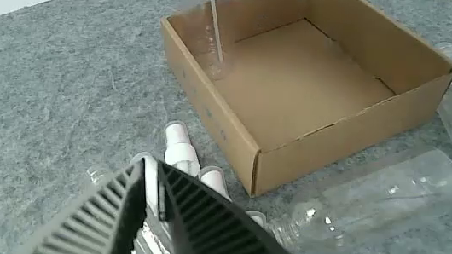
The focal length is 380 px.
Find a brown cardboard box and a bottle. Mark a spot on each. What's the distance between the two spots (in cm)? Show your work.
Brown cardboard box: pixel (328, 78), depth ~ 35.4 cm
Bottle: pixel (368, 200), depth ~ 25.9 cm
Gap across the image ~ 8.9 cm
Depth gap = 35.4 - 25.9 = 9.5 cm
Distance = sqrt(gap across the image**2 + depth gap**2) = sqrt(8.9**2 + 9.5**2) = 13.0 cm
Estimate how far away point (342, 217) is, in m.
0.253
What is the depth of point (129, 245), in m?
0.105
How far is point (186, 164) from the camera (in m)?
0.263
